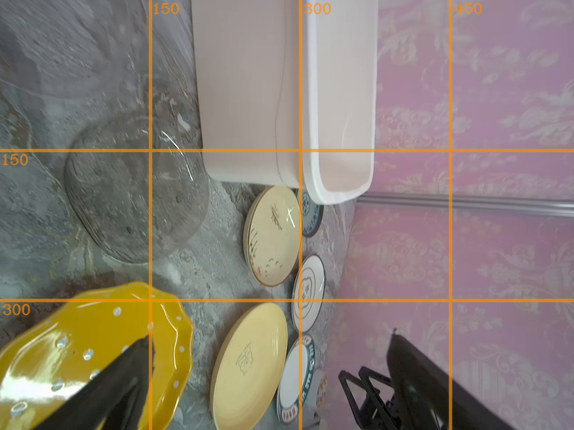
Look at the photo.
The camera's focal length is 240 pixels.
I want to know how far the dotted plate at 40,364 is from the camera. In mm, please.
~188 millimetres

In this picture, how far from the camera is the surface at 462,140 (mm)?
~652 millimetres

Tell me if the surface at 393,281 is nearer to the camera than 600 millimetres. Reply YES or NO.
NO

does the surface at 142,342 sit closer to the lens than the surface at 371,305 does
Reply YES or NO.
YES

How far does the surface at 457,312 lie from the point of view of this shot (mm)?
~751 millimetres

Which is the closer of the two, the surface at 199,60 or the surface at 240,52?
The surface at 240,52

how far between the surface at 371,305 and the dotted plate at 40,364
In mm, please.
~843 millimetres

